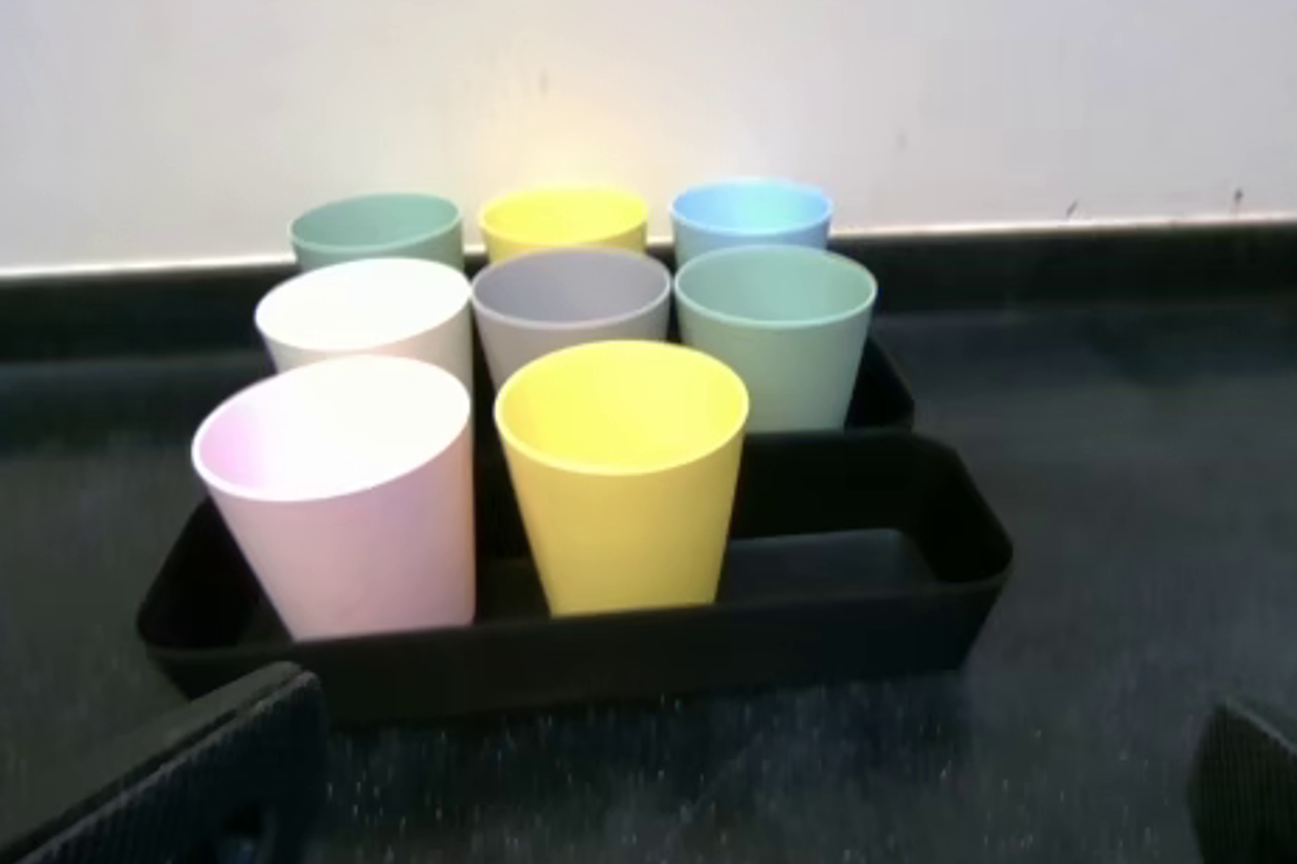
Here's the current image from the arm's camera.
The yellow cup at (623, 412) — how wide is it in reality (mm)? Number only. 63
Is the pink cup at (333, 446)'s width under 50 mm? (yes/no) no
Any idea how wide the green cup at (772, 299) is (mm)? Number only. 66
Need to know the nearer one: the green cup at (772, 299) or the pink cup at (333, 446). pink cup
